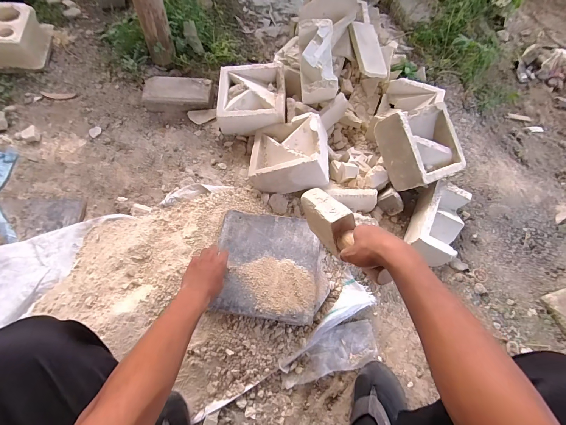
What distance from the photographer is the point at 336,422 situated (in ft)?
1.962

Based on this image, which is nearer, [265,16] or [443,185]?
[443,185]

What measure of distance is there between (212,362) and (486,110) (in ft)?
4.057

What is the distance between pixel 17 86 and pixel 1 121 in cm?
17.7

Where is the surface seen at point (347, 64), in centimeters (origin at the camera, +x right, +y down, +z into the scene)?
(23.4, -53.3, 101.6)

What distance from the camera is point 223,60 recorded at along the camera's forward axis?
100.6cm

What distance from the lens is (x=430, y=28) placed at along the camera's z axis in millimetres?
1123

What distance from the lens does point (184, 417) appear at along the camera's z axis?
556 mm

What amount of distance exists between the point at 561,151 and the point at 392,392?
4.476 feet

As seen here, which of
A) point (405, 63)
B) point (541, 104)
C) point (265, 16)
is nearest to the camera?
point (405, 63)

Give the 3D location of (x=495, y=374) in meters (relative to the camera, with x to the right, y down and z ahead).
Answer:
(0.180, 0.137, 0.239)

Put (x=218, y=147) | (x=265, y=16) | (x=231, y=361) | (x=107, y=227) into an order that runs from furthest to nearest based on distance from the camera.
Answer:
(x=265, y=16) → (x=218, y=147) → (x=107, y=227) → (x=231, y=361)

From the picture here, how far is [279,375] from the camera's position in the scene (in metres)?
0.624

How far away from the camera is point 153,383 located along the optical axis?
31.1cm

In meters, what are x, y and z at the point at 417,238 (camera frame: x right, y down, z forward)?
(0.332, 0.065, 0.692)

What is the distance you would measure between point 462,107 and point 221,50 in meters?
0.876

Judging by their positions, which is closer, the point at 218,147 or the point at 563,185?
the point at 218,147

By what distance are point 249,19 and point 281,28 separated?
0.143 m

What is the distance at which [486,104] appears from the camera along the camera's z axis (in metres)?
1.044

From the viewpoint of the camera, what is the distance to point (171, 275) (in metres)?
0.628

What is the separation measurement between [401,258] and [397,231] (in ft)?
1.573

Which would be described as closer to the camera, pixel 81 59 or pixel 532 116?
pixel 81 59

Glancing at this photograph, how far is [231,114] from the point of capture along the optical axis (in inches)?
32.69
